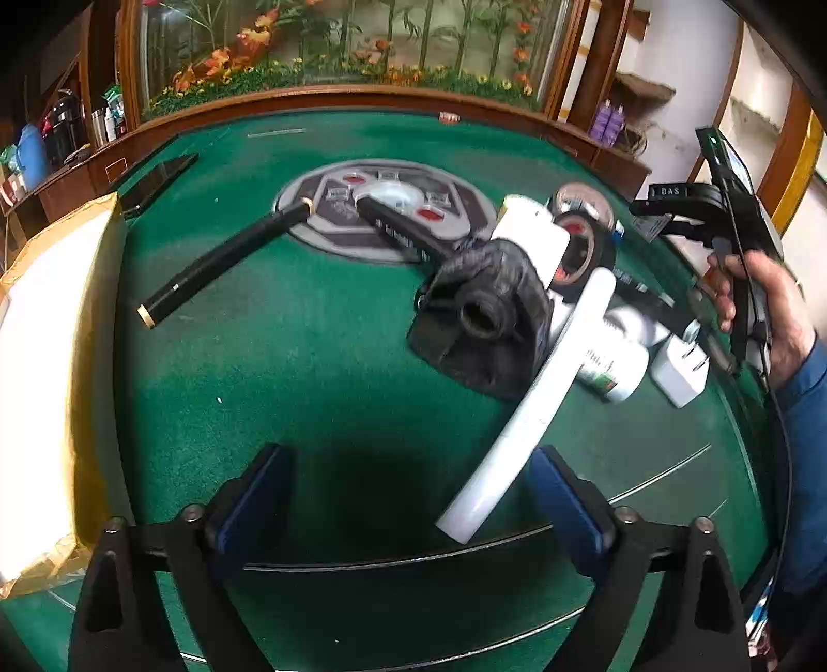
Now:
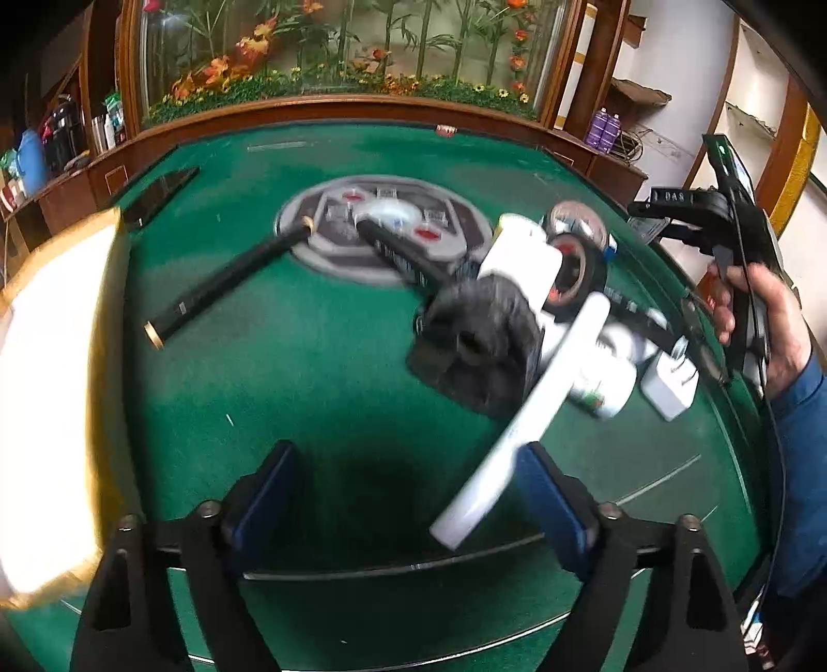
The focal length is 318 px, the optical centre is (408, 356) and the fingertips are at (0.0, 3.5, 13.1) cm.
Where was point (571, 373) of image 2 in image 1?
[580, 353]
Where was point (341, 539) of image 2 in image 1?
[337, 534]
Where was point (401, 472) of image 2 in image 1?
[402, 461]
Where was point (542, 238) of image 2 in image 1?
[548, 218]
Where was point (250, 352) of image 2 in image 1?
[250, 331]
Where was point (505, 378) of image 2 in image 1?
[512, 355]
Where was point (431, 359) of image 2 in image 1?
[433, 335]
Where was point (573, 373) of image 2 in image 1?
[582, 353]
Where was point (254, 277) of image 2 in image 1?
[252, 256]
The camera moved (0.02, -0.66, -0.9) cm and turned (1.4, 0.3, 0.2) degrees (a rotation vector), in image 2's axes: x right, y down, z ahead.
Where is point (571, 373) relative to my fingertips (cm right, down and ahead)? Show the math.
In image 1: (580, 353)
Lens distortion: too large to triangulate
Estimated depth ~ 13.3 cm
Right of the camera ~ 7.5 cm
Down from the camera ~ 0.8 cm
From the fingertips = (right, down, depth) - fingertips = (7.5, 0.8, 13.3) - (0.0, 3.5, 13.1) = (7.5, -2.7, 0.2) cm
Is that point where the fingertips would close? no
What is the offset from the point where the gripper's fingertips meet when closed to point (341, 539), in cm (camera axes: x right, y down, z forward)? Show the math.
In image 1: (337, 534)
Lens distortion: too large to triangulate
Estimated depth ~ 11.2 cm
Right of the camera ~ -2.7 cm
Down from the camera ~ 7.5 cm
From the fingertips = (right, down, depth) - fingertips = (-2.7, 7.5, 11.2) - (0.0, 3.5, 13.1) = (-2.7, 4.0, -1.9) cm
Is that point where the fingertips would close? no
